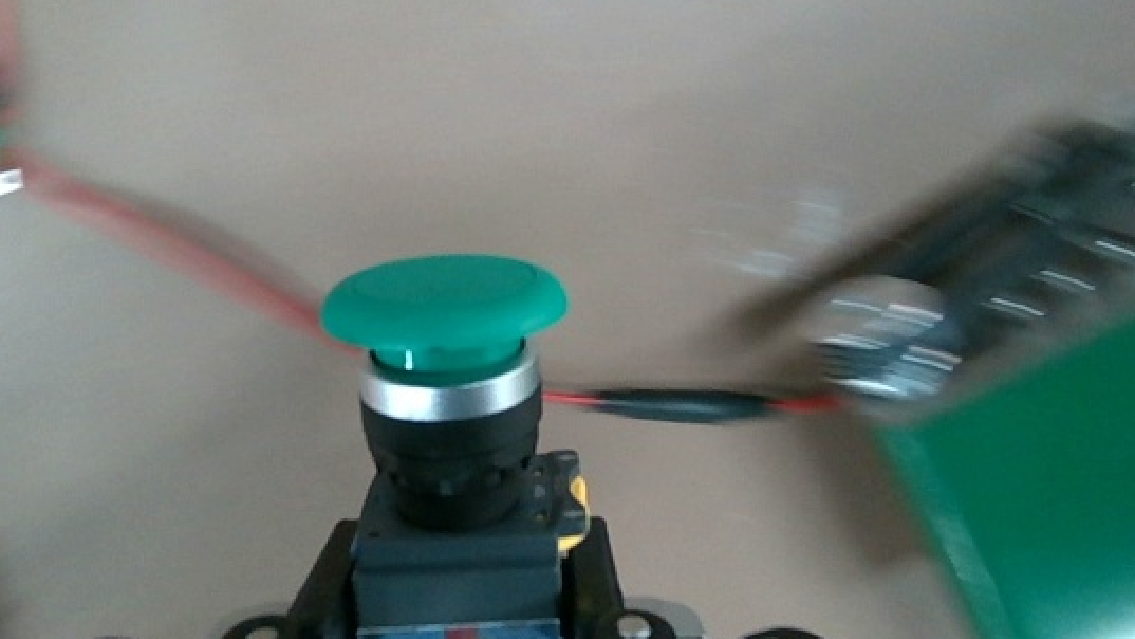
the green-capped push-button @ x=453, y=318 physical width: 38 millimetres
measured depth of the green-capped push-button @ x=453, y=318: 126 millimetres
